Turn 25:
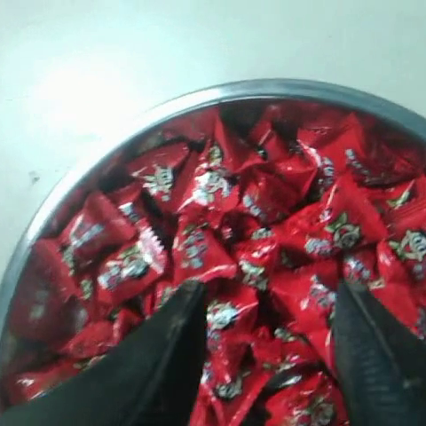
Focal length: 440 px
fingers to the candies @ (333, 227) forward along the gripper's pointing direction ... 5.2 cm
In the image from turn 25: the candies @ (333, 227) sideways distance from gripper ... Right by 2.4 cm
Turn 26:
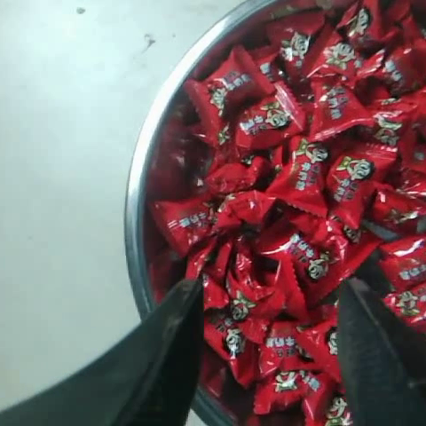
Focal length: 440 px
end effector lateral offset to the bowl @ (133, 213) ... Left by 6.3 cm
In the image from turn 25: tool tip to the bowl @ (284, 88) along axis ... 7.8 cm
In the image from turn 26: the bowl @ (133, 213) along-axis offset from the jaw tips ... 8.5 cm
